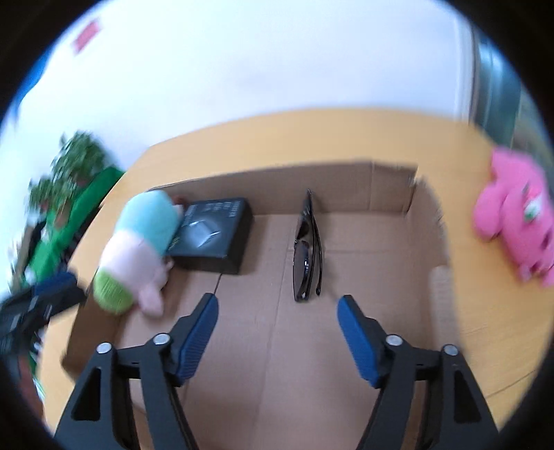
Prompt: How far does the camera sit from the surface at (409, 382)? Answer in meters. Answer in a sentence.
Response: The surface at (409, 382) appears at a camera distance of 0.047 meters.

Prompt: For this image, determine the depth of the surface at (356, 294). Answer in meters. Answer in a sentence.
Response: Seen from the camera, the surface at (356, 294) lies at a depth of 0.188 meters.

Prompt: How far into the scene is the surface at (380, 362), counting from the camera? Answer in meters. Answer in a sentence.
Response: The distance from the camera to the surface at (380, 362) is 0.062 meters.

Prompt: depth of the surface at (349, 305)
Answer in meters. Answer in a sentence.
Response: The surface at (349, 305) is at a depth of 0.097 meters.

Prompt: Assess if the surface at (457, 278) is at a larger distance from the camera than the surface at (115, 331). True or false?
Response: False

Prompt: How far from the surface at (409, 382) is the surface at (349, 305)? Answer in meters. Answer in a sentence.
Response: Measured in 3D, the distance from the surface at (349, 305) to the surface at (409, 382) is 0.052 meters.

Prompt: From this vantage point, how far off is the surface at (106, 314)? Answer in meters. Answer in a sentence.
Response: In camera coordinates, the surface at (106, 314) has a depth of 0.205 meters.

